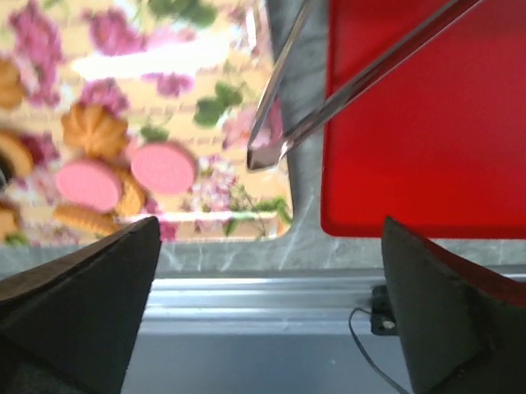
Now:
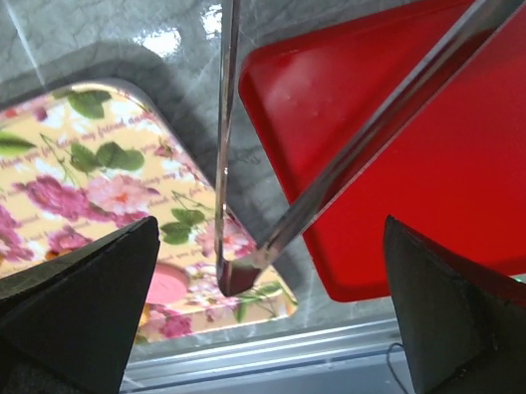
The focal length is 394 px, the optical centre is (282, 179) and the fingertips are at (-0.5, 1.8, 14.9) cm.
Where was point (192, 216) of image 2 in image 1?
[232, 96]
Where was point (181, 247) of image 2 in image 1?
[206, 131]
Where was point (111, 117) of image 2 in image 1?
out of view
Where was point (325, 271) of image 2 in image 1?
[324, 199]
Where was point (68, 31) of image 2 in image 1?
out of view
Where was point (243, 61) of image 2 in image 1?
out of view
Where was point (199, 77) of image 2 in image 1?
out of view
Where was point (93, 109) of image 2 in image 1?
out of view
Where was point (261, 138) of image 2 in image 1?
[329, 26]
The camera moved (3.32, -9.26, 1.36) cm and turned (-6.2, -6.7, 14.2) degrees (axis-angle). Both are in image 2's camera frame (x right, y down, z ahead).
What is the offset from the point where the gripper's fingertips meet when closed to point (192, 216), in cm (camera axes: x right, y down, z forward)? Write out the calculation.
Same point in image 1: (232, 96)
Lens distortion: small
Without the rotation = (232, 96) rotated by (6.2, 6.7, -14.2) degrees = (253, 61)
Disparity in y = 61 - 216 = -155 px
Pixels from centre = 61 - 179 = -118 px
Depth = (focal length * move down - pixels from centre * move ahead) / disparity = (394 * (-9.26) - (-118) * 1.36) / (-155) = (-3648.44 - (-160.48)) / (-155) = -3487.96 / (-155) = 22.5 cm
Right of the camera = (x - centre x) * depth / focal length = (192 - 282) * 22.5 / 394 = -5.1 cm
Down from the camera = (y - centre y) * depth / focal length = (216 - 179) * 22.5 / 394 = 2.1 cm
Offset = (right, down, depth) - fingertips = (-5.1, 2.1, 22.5) - (-0.5, 1.8, 14.9) = (-4.6, 0.3, 7.6) cm
Would closing now pinch that exact spot? no
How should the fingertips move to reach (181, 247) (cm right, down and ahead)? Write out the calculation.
Same point in image 1: (206, 131)
Lens distortion: small
Without the rotation = (206, 131) rotated by (6.2, 6.7, -14.2) degrees = (237, 103)
Disparity in y = 103 - 247 = -144 px
Pixels from centre = 103 - 179 = -76 px
Depth = (focal length * move down - pixels from centre * move ahead) / disparity = (394 * (-9.26) - (-76) * 1.36) / (-144) = (-3648.44 - (-103.36)) / (-144) = -3545.08 / (-144) = 24.6 cm
Right of the camera = (x - centre x) * depth / focal length = (181 - 282) * 24.6 / 394 = -6.3 cm
Down from the camera = (y - centre y) * depth / focal length = (247 - 179) * 24.6 / 394 = 4.2 cm
Offset = (right, down, depth) - fingertips = (-6.3, 4.2, 24.6) - (-0.5, 1.8, 14.9) = (-5.8, 2.4, 9.7) cm
Would closing now pinch that exact spot? no
